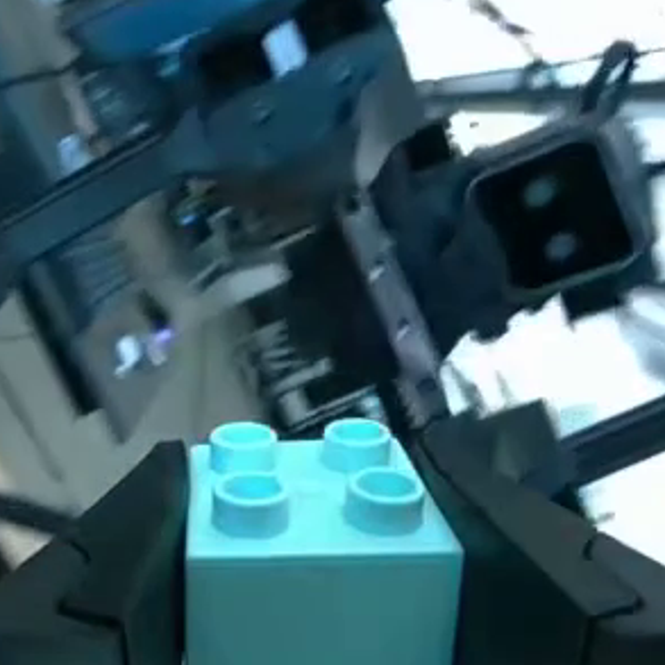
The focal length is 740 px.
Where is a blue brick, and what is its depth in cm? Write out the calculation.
Pixel: (321, 552)
Edges: (187, 559), (461, 559)
Size in pixels = 461 − 187 = 274 px
True size ≈ 3.1 cm
Distance = focal length × true size ÷ size in pixels = 740 × 3.1 ÷ 274 = 8.4 cm
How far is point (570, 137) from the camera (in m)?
0.22
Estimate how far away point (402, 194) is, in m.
0.23
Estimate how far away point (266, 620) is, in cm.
8.2
